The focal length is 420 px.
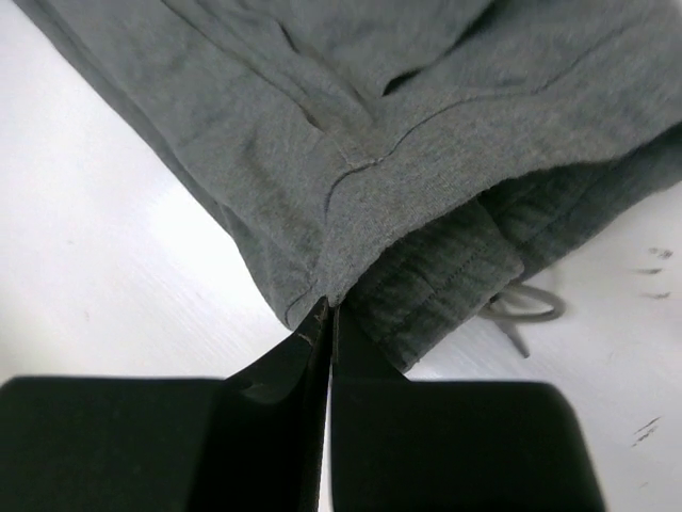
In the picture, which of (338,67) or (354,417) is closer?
(354,417)

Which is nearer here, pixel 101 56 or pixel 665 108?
pixel 665 108

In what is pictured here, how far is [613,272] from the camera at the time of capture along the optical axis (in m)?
0.221

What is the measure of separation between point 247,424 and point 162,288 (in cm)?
28.1

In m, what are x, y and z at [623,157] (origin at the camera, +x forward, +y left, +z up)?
(0.200, -0.132, 0.046)

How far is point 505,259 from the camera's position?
0.584ft

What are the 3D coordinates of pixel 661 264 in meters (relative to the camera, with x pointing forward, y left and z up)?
(0.215, -0.162, -0.006)

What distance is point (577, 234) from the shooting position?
0.699 feet

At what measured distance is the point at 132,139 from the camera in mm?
285

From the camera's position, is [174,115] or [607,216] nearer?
[607,216]

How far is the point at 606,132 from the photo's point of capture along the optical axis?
0.609ft

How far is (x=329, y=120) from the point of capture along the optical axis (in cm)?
22.9

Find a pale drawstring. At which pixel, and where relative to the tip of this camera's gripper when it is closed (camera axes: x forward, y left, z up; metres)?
(521,309), offset (0.086, -0.102, -0.013)

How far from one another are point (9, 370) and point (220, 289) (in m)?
0.221

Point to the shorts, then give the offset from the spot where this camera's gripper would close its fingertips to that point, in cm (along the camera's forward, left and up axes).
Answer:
(351, 128), offset (7.5, -0.6, 8.6)

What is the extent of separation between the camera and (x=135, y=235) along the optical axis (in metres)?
0.295

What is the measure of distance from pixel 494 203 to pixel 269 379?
169 mm

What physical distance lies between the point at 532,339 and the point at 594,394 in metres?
0.045

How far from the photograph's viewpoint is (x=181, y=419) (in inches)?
1.26
